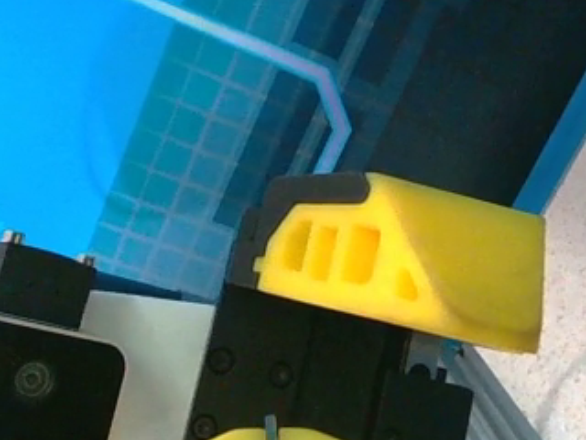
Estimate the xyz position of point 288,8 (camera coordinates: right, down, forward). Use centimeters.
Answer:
(-0.5, -20.8, 69.8)

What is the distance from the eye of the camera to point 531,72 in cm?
75.7

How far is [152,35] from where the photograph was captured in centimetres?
69.0

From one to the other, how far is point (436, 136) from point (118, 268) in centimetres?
37.0

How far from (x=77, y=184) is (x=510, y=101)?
462 mm

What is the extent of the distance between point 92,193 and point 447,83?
38.7 centimetres

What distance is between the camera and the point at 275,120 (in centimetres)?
73.7

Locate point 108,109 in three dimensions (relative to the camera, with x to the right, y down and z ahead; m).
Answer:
(-0.184, -0.111, 0.710)

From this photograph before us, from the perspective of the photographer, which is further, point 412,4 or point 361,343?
point 412,4

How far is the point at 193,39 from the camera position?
2.285 feet

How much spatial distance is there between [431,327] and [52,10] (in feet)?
2.142

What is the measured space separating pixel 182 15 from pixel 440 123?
0.290m

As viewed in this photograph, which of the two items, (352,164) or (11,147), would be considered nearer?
(11,147)

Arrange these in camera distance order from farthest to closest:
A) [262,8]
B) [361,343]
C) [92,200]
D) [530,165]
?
[530,165] > [92,200] > [262,8] > [361,343]

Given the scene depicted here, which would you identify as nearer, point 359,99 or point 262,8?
point 262,8

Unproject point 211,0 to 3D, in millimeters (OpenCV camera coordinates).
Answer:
(-79, -212, 686)

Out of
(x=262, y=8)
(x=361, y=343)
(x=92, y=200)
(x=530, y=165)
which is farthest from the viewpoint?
(x=530, y=165)

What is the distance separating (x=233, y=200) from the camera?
0.762 meters

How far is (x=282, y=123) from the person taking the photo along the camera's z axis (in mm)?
739

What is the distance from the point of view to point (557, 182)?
2.431 ft

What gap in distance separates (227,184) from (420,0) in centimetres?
26.9

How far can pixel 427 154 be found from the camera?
0.774m

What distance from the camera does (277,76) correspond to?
72.1cm
